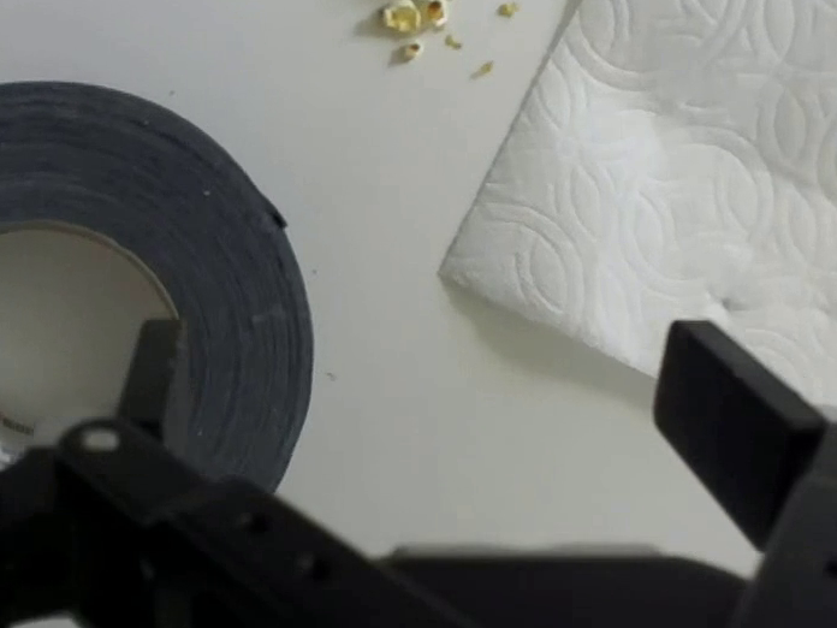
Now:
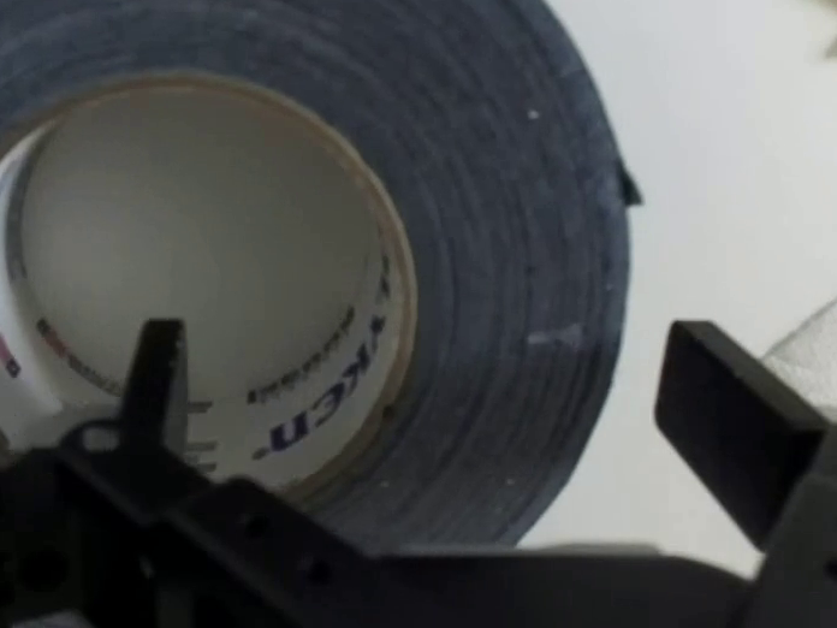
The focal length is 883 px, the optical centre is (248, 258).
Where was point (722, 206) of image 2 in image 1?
[372, 174]
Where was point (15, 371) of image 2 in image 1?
out of view
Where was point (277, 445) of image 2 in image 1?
hidden
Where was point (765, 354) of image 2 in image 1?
[444, 255]
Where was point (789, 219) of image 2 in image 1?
[417, 167]
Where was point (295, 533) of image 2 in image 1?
on the gripper
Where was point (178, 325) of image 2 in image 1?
on the gripper
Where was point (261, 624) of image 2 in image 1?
on the gripper
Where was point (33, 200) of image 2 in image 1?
out of view
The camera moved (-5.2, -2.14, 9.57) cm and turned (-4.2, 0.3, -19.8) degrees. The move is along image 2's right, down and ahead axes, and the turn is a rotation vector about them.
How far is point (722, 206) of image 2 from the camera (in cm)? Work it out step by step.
Match in image 1: (372, 174)
Lens distortion: small
With the camera's turn undone = (372, 174) rotated by (4.2, -0.3, 19.8) degrees = (401, 156)
Parallax in x = 401 - 722 = -321 px
Pixels from centre = 401 - 248 = 153 px
Depth = (focal length * move right - pixels from centre * move ahead) / parallax = (883 * (-5.2) - 153 * 9.57) / (-321) = (-4591.6 - 1464.21) / (-321) = -6055.81 / (-321) = 18.9 cm
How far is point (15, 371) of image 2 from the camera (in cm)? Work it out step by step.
Match in image 1: out of view, so can't triangulate
Estimated depth: about 17.7 cm
